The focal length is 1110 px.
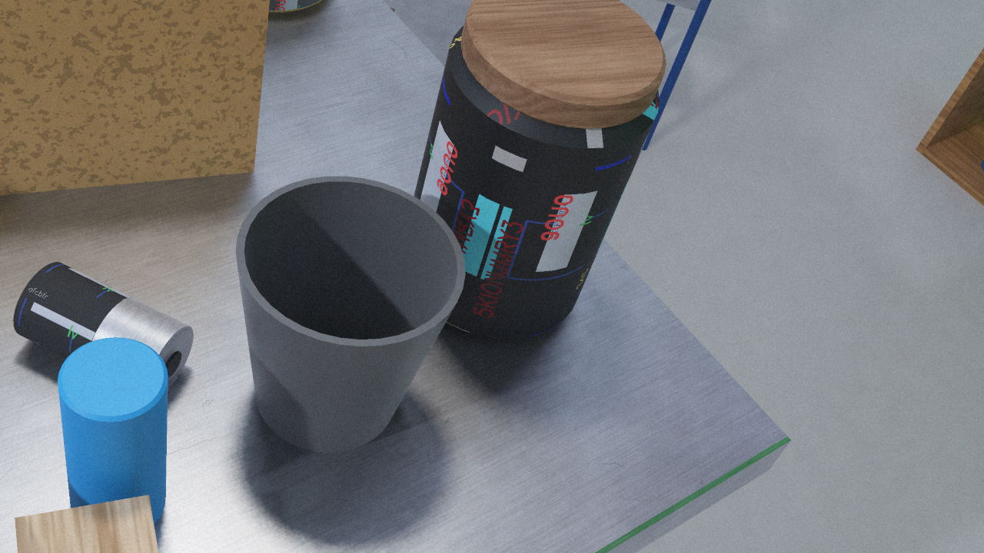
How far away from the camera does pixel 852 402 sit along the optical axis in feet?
5.179

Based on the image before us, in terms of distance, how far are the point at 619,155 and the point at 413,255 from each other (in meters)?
0.090

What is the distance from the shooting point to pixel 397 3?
1.967 meters

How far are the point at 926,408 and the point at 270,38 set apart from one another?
4.201 ft

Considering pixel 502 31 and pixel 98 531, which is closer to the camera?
pixel 98 531

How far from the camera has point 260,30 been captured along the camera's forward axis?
48.4 cm

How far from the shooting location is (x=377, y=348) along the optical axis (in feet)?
1.256

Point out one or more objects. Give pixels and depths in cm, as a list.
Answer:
- cup (347, 289): 46.6 cm
- battery (94, 313): 43.1 cm

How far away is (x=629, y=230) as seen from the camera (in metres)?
1.715

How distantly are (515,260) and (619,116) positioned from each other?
80 mm

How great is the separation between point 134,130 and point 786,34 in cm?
190.3

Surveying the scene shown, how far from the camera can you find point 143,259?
49.5cm

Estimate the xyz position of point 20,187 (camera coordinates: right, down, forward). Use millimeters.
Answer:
(-213, -40, 502)

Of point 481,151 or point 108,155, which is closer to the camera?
point 481,151

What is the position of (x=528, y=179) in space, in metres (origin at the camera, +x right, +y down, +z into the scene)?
(0.014, -0.038, 0.431)

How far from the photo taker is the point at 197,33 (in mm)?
474

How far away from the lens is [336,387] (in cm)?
40.4

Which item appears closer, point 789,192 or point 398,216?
point 398,216
